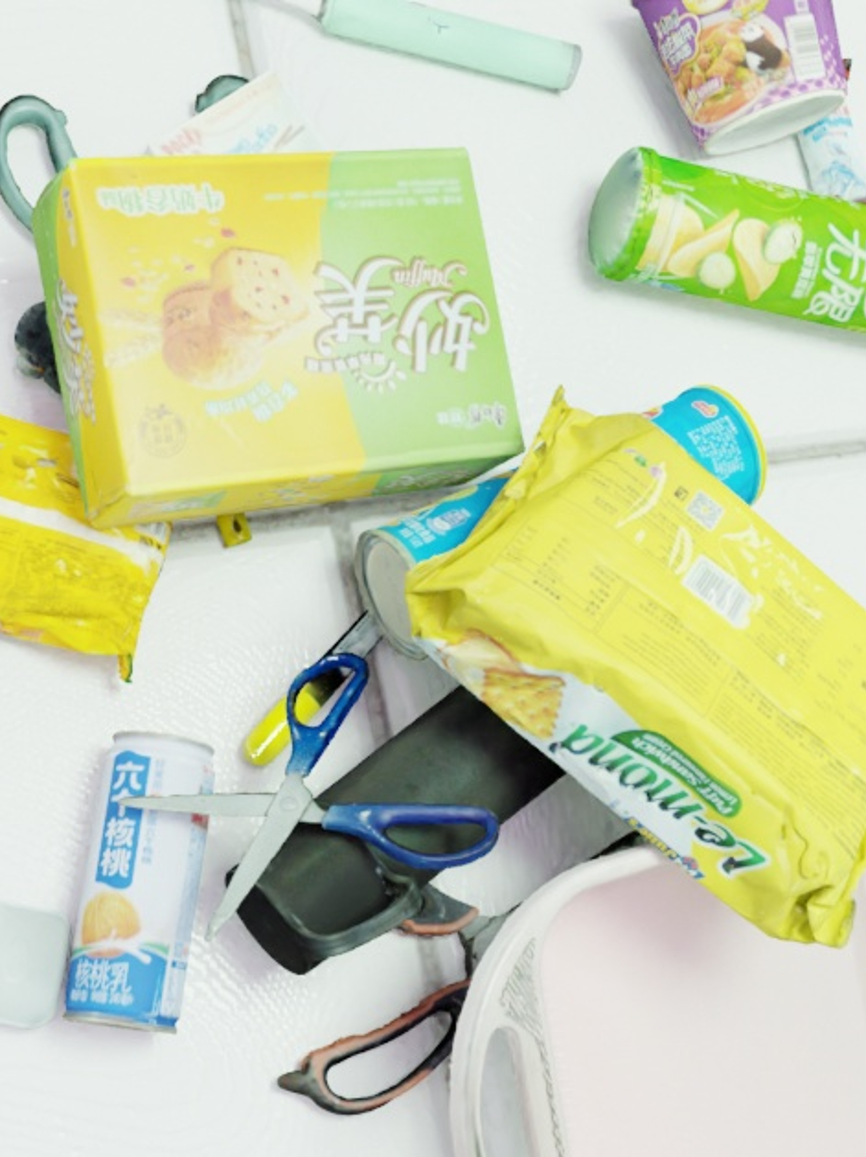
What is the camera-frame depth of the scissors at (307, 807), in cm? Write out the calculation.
Edge pixels: (136, 808), (372, 643)
Physical size parallel to the image plane ≈ 12.8 cm
Apparent size = sqrt((372 - 136)^2 + (808 - 643)^2) = 288 px
Focal length ≈ 1690 px
Depth = focal length * physical size / apparent size = 1690 * 12.8 / 288 = 75.1 cm
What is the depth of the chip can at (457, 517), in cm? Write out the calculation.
Edge pixels: (360, 603), (753, 421)
Physical size parallel to the image plane ≈ 21.9 cm
Apparent size = sqrt((753 - 360)^2 + (603 - 421)^2) = 433 px
Depth = focal length * physical size / apparent size = 1690 * 21.9 / 433 = 85.5 cm
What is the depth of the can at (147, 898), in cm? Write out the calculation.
Edge pixels: (158, 733), (120, 1025)
Physical size parallel to the image plane ≈ 13.6 cm
Apparent size = sqrt((158 - 120)^2 + (1025 - 733)^2) = 294 px
Depth = focal length * physical size / apparent size = 1690 * 13.6 / 294 = 78.2 cm
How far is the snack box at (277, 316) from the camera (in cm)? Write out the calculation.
Edge pixels: (50, 334), (504, 334)
Physical size parallel to the image plane ≈ 21.7 cm
Apparent size = 504 - 50 = 454 px
Depth = focal length * physical size / apparent size = 1690 * 21.7 / 454 = 80.8 cm
